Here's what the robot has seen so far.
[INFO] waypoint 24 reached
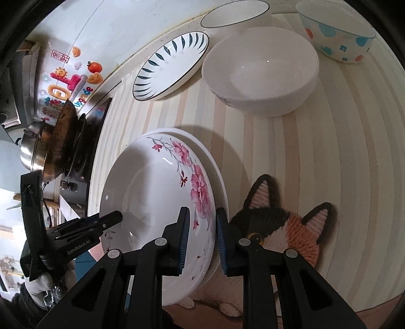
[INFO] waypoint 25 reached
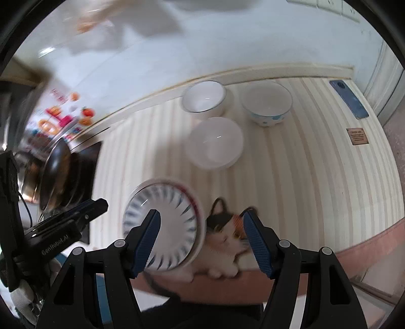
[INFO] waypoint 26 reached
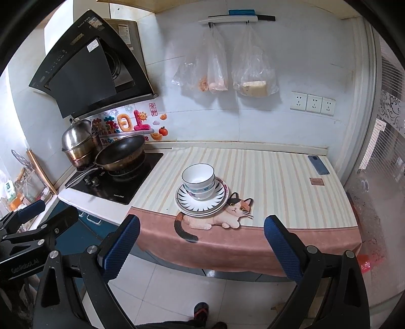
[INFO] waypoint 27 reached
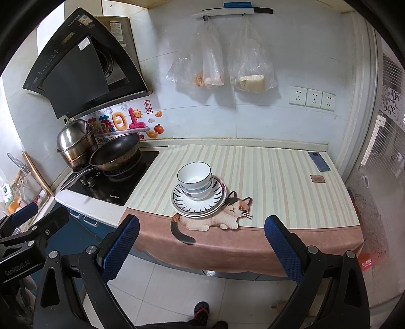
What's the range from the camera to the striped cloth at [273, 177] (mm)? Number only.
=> 624
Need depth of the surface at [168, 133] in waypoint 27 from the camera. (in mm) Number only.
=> 893
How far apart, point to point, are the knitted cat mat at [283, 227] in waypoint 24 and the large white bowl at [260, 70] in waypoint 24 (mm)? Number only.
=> 188
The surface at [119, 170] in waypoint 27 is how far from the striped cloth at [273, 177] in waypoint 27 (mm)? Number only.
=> 718
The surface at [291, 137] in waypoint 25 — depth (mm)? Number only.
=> 309
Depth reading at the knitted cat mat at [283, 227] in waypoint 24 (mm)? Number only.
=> 124
